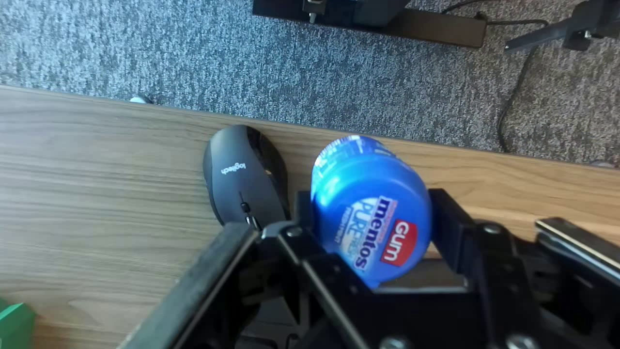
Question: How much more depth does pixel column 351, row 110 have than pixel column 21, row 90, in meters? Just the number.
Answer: 0.735

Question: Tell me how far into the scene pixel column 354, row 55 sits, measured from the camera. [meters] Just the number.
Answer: 1.011

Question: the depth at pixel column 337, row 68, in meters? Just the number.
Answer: 1.017

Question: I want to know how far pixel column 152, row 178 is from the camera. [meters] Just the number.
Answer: 0.320

